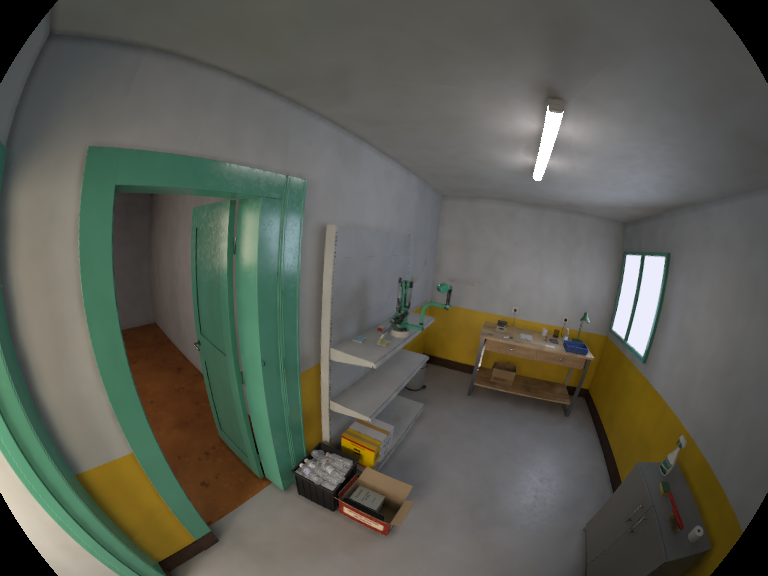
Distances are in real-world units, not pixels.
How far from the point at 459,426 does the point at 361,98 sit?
9.877ft

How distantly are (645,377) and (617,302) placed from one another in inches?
52.52

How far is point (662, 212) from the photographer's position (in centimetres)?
145.3

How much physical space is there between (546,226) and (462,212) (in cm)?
121.1

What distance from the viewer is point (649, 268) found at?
1.747m

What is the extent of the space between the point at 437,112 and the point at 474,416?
298.5cm

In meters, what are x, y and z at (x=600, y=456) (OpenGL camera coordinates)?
(2.341, -1.822, -1.715)

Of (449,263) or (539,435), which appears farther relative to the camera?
(449,263)

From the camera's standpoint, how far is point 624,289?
2.344m

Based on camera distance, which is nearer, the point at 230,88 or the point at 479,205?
the point at 230,88

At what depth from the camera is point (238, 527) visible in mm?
1050

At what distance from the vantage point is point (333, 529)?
1.236 meters

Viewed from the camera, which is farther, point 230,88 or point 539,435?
point 539,435

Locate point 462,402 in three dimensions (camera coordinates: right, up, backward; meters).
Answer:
(0.988, -1.442, -2.987)

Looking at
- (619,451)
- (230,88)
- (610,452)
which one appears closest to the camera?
(230,88)

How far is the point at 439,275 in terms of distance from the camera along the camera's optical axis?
3.797 metres

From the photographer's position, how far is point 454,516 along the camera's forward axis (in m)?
1.388

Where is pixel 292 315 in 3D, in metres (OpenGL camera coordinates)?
(-0.516, -0.155, -1.413)

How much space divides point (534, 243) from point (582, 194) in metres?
1.190

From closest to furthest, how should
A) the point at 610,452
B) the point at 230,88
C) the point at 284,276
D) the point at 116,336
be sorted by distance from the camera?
the point at 116,336 → the point at 230,88 → the point at 284,276 → the point at 610,452

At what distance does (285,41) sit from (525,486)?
322.1 centimetres

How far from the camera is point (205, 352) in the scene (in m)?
1.599

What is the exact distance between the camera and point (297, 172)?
1.262 meters
